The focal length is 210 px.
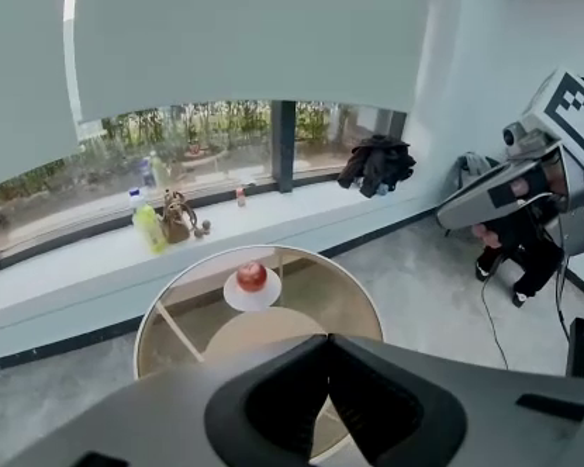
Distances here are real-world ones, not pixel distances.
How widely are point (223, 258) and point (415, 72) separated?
174.0 centimetres

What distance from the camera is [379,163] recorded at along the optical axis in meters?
1.354

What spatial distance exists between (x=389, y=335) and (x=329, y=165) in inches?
48.57

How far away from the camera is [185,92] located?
0.759 metres

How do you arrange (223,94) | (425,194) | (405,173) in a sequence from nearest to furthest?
(223,94) < (405,173) < (425,194)

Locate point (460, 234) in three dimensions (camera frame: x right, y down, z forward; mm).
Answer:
(1691, 6, 1731)

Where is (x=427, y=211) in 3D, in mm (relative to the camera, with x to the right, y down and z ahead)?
(1382, -231, 1904)

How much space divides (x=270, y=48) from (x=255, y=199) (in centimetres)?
78.7

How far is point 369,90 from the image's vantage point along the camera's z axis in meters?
1.119

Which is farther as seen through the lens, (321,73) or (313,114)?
(313,114)

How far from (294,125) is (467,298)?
5.259ft

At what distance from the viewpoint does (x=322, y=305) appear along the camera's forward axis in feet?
1.983

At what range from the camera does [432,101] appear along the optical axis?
1205 millimetres

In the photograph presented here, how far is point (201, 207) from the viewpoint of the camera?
3.833 feet

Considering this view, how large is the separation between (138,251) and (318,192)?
1.050 metres

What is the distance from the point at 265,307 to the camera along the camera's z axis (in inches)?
23.00

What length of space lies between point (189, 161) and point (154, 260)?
0.584 m

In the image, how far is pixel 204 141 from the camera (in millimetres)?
1106

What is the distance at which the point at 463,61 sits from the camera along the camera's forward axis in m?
0.973

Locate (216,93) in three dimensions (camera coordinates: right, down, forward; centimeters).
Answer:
(-34.4, -59.6, 81.7)

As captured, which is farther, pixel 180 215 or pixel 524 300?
pixel 524 300

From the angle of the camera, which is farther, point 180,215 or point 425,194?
point 425,194

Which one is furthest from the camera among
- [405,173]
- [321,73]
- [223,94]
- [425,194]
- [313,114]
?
[425,194]
